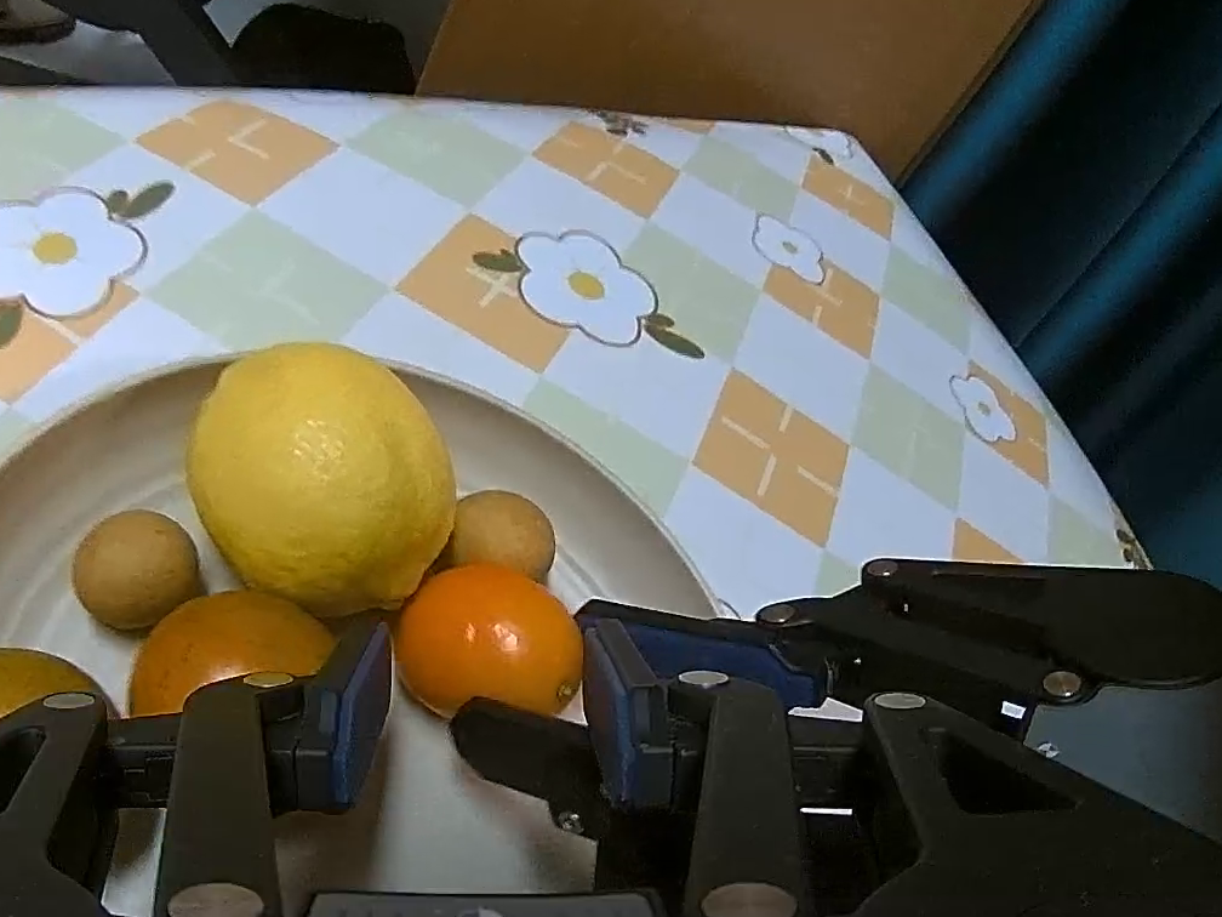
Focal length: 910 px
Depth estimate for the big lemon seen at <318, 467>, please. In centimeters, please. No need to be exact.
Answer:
17
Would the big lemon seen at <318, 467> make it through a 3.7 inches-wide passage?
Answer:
Yes.
